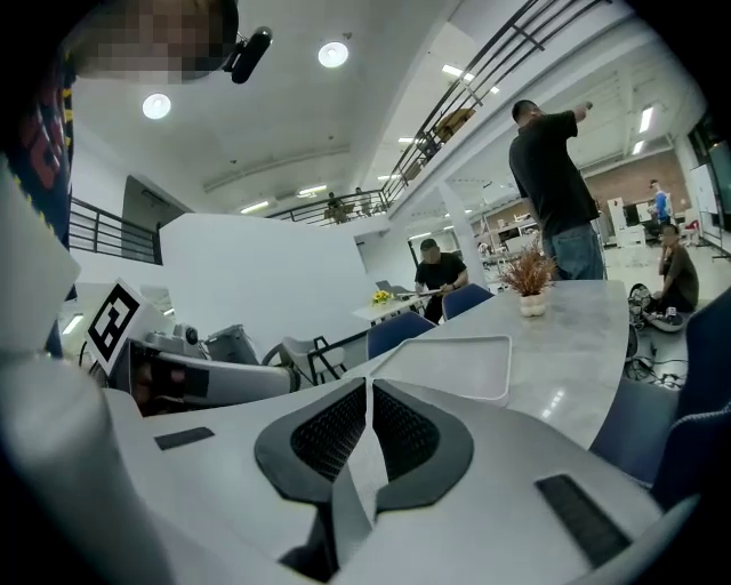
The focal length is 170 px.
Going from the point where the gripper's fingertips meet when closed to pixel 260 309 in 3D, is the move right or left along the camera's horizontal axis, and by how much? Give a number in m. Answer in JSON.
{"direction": "left", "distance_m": 1.814}

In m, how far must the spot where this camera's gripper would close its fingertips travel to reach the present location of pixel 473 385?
0.368

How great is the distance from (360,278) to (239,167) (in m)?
5.300

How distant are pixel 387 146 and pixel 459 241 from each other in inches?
159.54

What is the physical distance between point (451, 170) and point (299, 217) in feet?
13.312

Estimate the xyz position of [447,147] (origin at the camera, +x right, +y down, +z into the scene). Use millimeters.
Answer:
(1351, -2526, 2219)

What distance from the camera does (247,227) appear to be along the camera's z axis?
2.581 m

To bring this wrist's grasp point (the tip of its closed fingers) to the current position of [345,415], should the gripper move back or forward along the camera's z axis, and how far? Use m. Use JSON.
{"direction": "back", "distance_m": 0.023}

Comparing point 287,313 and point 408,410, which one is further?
point 287,313

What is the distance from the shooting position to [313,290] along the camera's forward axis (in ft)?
10.015

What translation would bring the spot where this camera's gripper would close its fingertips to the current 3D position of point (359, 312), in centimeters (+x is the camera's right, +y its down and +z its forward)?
(-7.0, 9.6, 161.7)

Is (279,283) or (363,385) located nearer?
(363,385)

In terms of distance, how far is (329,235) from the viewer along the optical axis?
3.169 m

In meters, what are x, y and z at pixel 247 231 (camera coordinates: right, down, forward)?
(-2.106, -1.169, 2.583)

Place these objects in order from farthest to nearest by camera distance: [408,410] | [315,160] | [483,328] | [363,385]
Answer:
[315,160] → [483,328] → [363,385] → [408,410]

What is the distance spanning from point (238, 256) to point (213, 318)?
1138mm

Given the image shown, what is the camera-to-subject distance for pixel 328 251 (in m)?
3.151

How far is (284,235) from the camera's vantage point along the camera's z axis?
2845 mm

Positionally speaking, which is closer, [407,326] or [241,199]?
[407,326]

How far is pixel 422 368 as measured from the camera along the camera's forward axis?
0.486 m

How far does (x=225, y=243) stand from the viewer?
2.438 m

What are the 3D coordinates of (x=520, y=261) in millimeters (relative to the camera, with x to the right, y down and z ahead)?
(531, -127, 477)

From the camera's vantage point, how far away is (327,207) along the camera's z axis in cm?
470.6

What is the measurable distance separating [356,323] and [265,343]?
1733 millimetres

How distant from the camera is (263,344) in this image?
2.704 metres

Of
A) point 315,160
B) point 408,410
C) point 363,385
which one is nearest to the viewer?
point 408,410

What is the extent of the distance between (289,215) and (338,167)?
2963 mm
